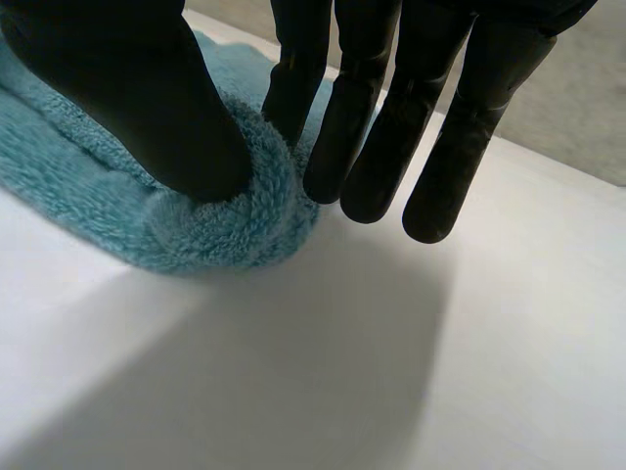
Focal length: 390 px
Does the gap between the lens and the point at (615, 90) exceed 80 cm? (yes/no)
No.
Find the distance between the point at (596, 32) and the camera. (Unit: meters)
0.473 m.
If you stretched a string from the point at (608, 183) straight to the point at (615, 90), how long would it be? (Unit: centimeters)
11.9 cm.
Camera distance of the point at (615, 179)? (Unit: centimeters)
51.6 cm.
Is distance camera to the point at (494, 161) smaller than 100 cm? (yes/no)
Yes.
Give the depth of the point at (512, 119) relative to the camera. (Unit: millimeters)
547 mm.
